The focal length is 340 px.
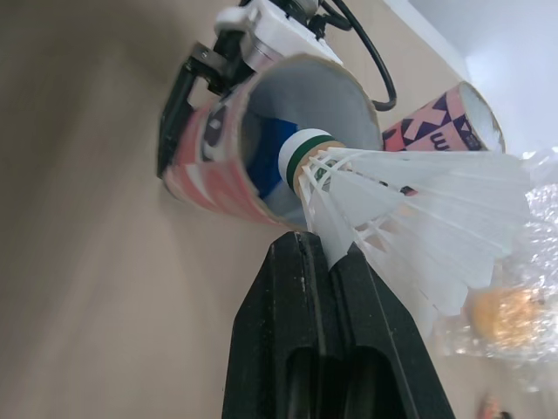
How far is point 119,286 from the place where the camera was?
0.669 ft

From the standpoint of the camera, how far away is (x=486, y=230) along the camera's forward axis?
9.8 centimetres

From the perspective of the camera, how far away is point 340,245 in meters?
0.08

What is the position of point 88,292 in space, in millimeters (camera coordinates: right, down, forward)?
(-108, 47, 193)

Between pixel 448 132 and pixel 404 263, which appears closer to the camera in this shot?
pixel 404 263

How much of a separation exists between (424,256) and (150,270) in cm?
17.4

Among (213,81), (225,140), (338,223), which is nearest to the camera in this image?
(338,223)

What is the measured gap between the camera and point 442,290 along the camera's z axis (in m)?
0.10

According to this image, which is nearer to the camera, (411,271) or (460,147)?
(411,271)

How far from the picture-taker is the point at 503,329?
0.38 m

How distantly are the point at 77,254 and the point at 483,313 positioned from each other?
1.393 ft

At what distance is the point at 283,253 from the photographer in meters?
0.07

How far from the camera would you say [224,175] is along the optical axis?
0.13 metres

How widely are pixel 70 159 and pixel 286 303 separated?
0.21 m

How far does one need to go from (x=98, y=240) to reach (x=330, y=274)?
0.595 ft

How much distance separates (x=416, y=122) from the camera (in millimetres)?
296

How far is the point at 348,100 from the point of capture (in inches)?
5.63

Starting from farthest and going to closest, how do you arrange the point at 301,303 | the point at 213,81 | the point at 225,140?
1. the point at 213,81
2. the point at 225,140
3. the point at 301,303

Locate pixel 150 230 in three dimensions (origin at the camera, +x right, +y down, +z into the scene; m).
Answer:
(-0.086, 0.014, 0.228)

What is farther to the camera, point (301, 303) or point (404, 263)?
point (404, 263)

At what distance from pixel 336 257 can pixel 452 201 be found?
4.7 cm

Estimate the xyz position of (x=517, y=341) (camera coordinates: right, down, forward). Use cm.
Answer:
(26.1, 14.5, 37.2)
